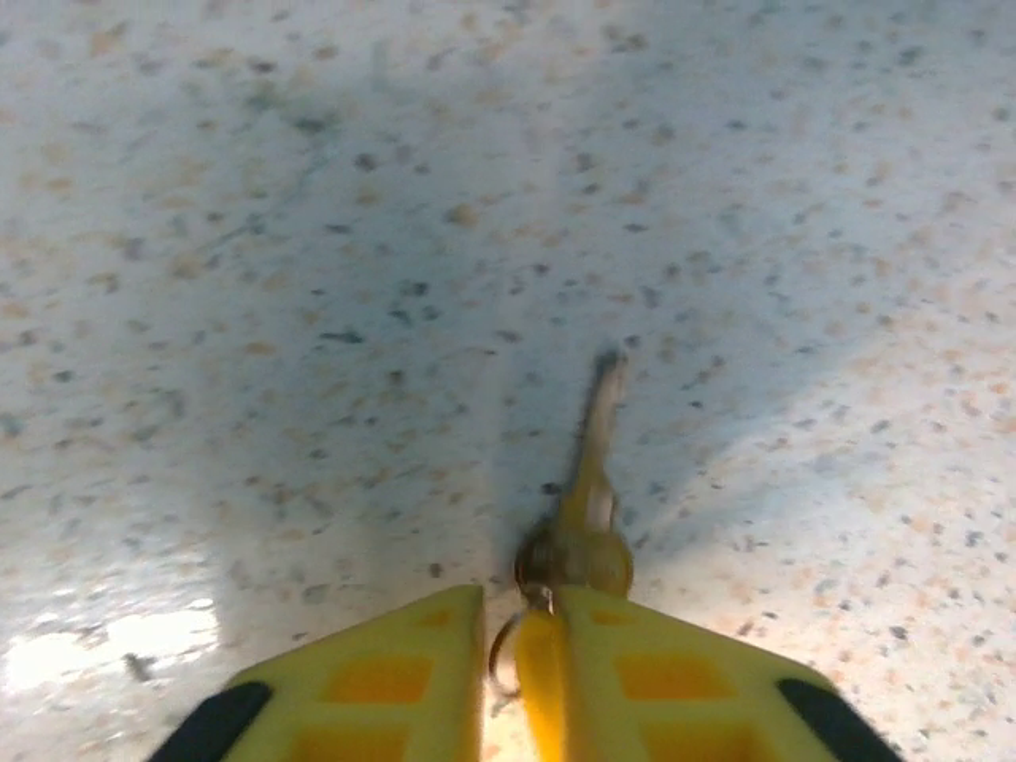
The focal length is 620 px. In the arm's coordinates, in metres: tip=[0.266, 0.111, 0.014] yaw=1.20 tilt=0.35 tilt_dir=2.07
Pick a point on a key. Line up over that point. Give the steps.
Key: pixel (591, 477)
Spot straight below the gripper: (513, 603)
Error right in the picture ≈ 0.013 m
Error up in the picture ≈ 0.020 m
Picture right, in the arm's axes = (cos(yaw), sin(yaw)) = (cos(1.20), sin(1.20)) = (0.362, 0.932)
Picture up, in the arm's axes = (-sin(yaw), cos(yaw)) = (-0.932, 0.362)
Move = error right × picture right + error up × picture up = 0.013 × (0.362, 0.932) + 0.020 × (-0.932, 0.362) = (-0.014, 0.019) m
New position = tip + move = (0.266, 0.111) + (-0.014, 0.019) = (0.252, 0.130) m
Length of the move = √((-0.014)² + 0.019²) = 0.024 m
Lined up before the move (within 0.02 m)? 0.024 ≥ 0.02, so no
